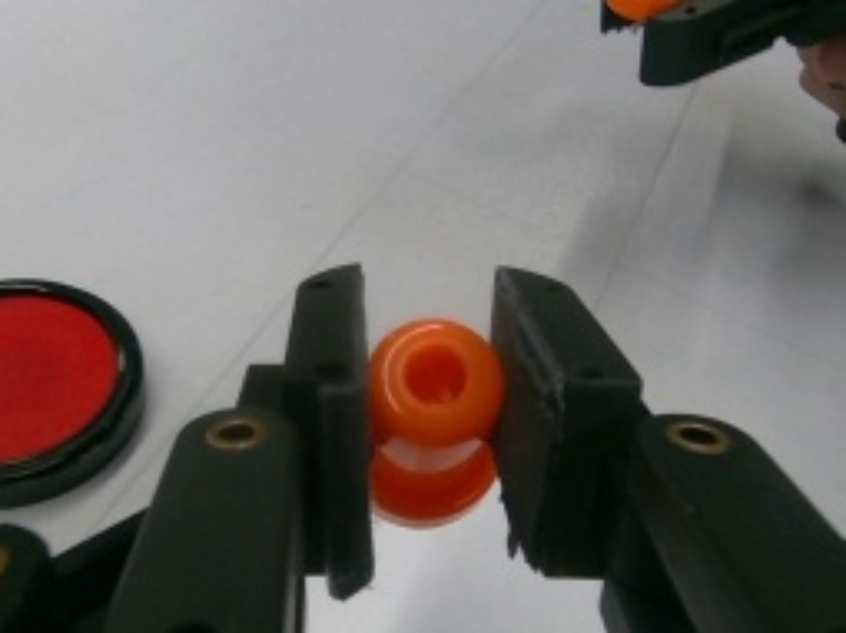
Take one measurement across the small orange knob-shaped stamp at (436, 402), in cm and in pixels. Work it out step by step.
Real size ≈ 2.9 cm
Opposite edges: (436, 319), (436, 525)
Apparent size = 525 − 319 = 206 px
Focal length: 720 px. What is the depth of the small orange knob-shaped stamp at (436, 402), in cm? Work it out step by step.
Distance from the camera = focal length × real size ÷ apparent size = 720 × 2.9 ÷ 206 = 10.1 cm
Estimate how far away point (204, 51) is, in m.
0.312
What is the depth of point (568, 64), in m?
0.352
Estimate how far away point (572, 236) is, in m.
0.276
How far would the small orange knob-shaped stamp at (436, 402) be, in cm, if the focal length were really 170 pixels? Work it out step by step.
Distance from the camera = focal length × real size ÷ apparent size = 170 × 2.9 ÷ 206 = 2.4 cm
